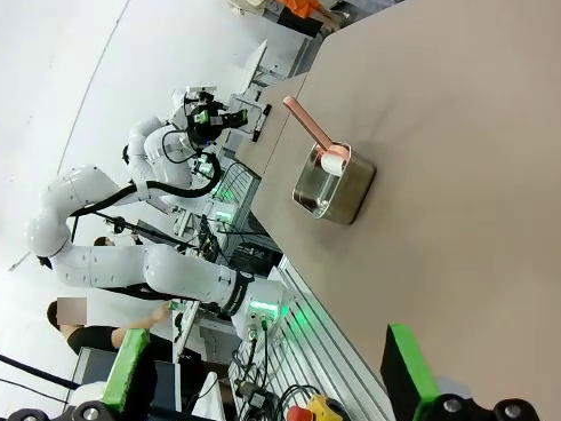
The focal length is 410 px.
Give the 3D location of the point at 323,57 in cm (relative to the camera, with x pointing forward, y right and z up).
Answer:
(113.8, 12.5, 44.1)

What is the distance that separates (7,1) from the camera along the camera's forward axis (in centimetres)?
316.0

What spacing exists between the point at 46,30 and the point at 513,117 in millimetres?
4294

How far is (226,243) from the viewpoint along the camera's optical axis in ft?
7.194

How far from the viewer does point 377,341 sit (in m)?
0.476

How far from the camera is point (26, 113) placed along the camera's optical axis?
3535mm

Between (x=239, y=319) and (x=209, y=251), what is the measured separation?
1.250m

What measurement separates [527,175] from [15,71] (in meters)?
4.401

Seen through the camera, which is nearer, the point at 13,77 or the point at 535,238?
the point at 535,238

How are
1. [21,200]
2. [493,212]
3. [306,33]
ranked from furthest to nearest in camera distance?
[306,33] → [21,200] → [493,212]

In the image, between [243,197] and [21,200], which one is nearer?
[243,197]

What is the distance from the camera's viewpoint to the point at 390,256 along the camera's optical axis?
1.720 feet

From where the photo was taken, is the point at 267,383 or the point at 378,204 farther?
the point at 267,383

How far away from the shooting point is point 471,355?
1.116 feet

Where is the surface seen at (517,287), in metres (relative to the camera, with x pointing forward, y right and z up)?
(0.323, 0.211, -0.067)

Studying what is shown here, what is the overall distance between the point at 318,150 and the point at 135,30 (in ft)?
12.095

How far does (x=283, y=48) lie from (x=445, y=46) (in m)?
4.063

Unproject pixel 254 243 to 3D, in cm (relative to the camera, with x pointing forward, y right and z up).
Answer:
(224.2, -14.3, -17.6)

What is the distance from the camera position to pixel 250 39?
411.2cm

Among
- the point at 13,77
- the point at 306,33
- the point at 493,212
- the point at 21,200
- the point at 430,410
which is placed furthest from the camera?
the point at 306,33

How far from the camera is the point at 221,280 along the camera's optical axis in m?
1.085

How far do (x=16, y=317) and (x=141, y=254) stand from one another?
267.2 centimetres

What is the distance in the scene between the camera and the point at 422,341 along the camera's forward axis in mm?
408
